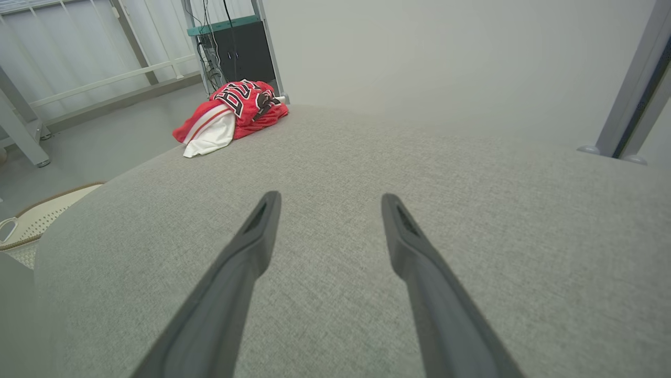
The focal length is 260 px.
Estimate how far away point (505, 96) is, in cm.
53.9
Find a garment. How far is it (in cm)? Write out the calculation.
Location: (243, 109)
Edges: (216, 91), (237, 138)
Apparent size = √((237 - 216)² + (138 - 91)²) = 51 px
Physical size ≈ 8.1 cm
Distance = focal length · physical size / apparent size = 260 · 8.1 / 51 = 41.3 cm
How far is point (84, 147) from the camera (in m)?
1.95
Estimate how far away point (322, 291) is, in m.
0.17
